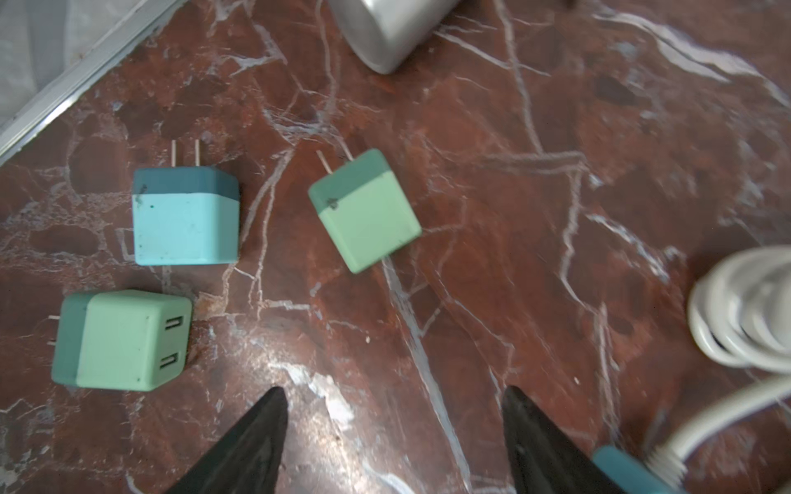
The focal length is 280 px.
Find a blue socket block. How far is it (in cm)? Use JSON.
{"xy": [185, 199], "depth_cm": 13.4}
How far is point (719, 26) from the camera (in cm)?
16.4
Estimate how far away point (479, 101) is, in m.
0.16
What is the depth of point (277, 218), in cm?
16.0
